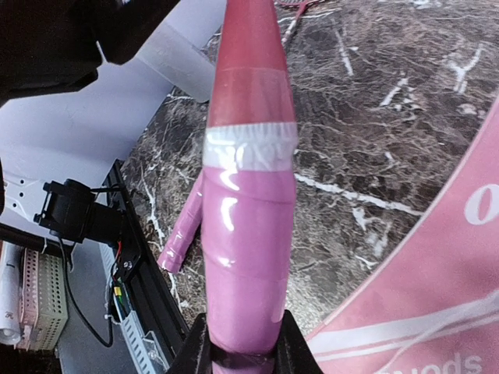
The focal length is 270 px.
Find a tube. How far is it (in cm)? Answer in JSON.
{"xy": [252, 132], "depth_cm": 5.5}
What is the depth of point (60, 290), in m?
0.53
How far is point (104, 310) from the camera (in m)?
0.39
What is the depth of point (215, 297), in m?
0.07
